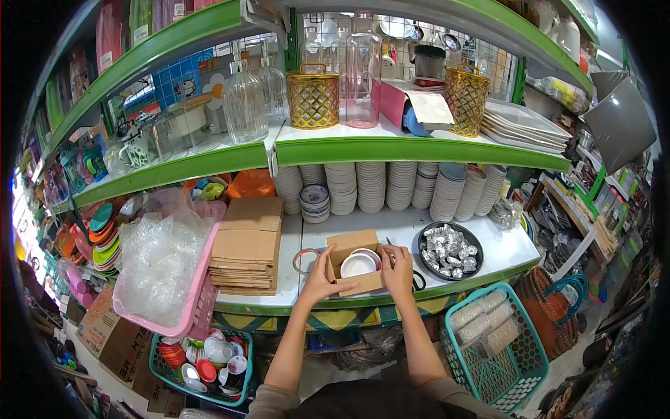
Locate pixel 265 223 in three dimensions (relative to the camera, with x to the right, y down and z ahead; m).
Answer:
(-0.179, 0.039, 0.495)

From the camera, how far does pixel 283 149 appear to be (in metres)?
0.343

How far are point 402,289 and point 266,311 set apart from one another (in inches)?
14.91

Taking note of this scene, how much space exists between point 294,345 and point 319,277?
0.164 m

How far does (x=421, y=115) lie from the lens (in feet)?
1.006

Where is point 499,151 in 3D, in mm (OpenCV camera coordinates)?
(314, -110, 323)

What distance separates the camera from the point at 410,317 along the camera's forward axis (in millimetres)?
390

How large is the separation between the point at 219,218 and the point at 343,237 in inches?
13.28

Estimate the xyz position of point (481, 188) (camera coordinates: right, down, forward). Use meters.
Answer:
(0.470, -0.063, 0.594)

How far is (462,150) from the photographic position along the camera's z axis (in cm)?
33.3

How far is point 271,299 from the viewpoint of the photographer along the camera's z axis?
49.1 centimetres

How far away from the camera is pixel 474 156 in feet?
1.106

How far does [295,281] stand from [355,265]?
6.56 inches

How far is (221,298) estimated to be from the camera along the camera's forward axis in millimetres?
478

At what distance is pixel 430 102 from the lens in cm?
31.4

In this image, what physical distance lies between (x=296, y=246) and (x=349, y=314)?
0.857 ft

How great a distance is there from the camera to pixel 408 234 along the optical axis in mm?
646
